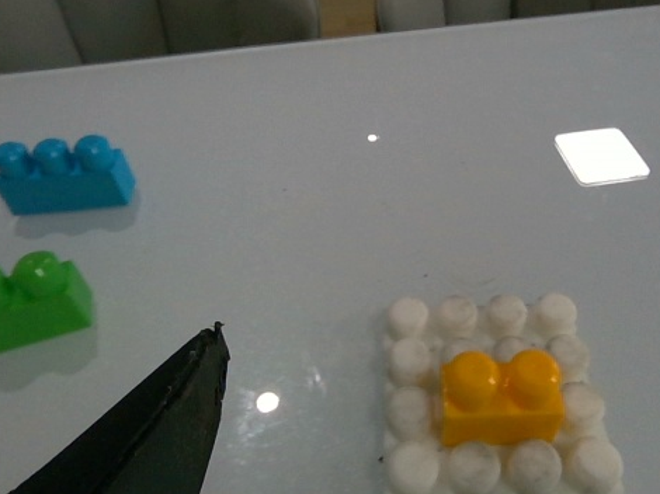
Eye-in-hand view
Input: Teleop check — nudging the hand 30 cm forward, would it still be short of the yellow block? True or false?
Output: false
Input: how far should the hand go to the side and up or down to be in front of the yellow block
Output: right by 5.0 cm / down by 16.4 cm
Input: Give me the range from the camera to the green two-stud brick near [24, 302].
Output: 35.5 cm
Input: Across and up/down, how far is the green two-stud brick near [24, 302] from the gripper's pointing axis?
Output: left by 24.1 cm / down by 16.3 cm
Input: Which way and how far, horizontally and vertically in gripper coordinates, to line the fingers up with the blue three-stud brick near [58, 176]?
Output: left by 27.3 cm / down by 13.5 cm
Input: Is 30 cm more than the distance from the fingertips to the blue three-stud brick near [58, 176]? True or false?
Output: false
